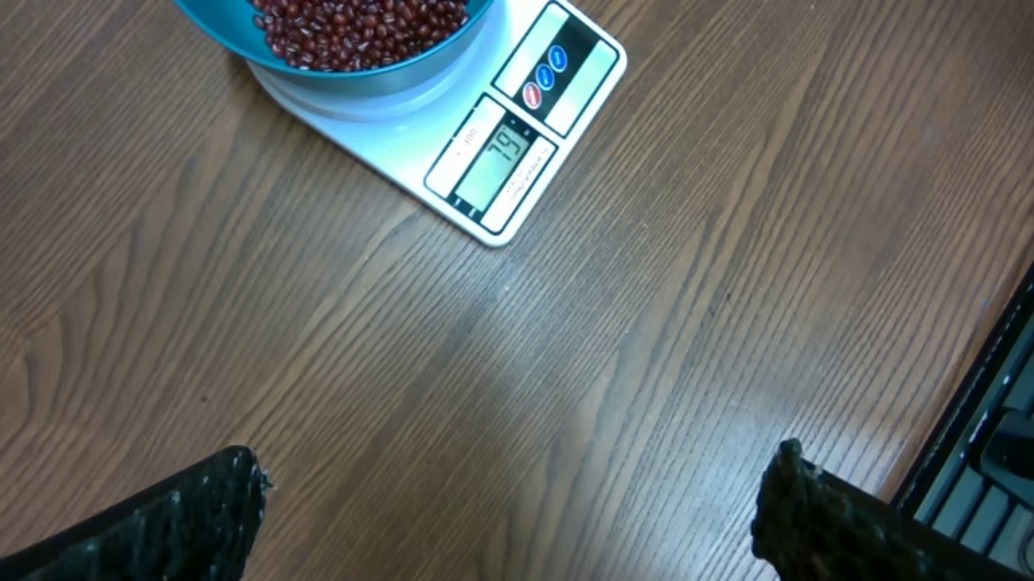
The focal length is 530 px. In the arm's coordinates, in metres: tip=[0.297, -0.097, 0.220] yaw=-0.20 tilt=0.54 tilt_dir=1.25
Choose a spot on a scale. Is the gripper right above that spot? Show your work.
Scale: at (469, 137)
Where the gripper would land: (490, 376)
Gap right in the picture ≈ -0.014 m
Gap up in the picture ≈ 0.141 m
Picture right, in the arm's axes = (cos(yaw), sin(yaw)) = (cos(-0.20), sin(-0.20)) = (0.980, -0.199)
Picture up, in the arm's axes = (-sin(yaw), cos(yaw)) = (0.199, 0.980)
Move = gap right × picture right + gap up × picture up = -0.014 × (0.980, -0.199) + 0.141 × (0.199, 0.980) = (0.014, 0.141) m
Target = tip + move = (0.297, -0.097) + (0.014, 0.141) = (0.311, 0.044) m
Length of the move = √(0.014² + 0.141²) = 0.142 m
Lined up (within 0.02 m)? 0.142 ≥ 0.02, so no
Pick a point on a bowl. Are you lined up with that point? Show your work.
Bowl: at (393, 78)
Where the gripper would land: (490, 376)
Gap right in the picture ≈ -0.049 m
Gap up in the picture ≈ 0.145 m
Picture right, in the arm's axes = (cos(yaw), sin(yaw)) = (cos(-0.20), sin(-0.20)) = (0.980, -0.199)
Picture up, in the arm's axes = (-sin(yaw), cos(yaw)) = (0.199, 0.980)
Move = gap right × picture right + gap up × picture up = -0.049 × (0.980, -0.199) + 0.145 × (0.199, 0.980) = (-0.019, 0.152) m
Target = tip + move = (0.297, -0.097) + (-0.019, 0.152) = (0.278, 0.055) m
Length of the move = √((-0.019)² + 0.152²) = 0.153 m
Lined up (within 0.02 m)? 0.153 ≥ 0.02, so no
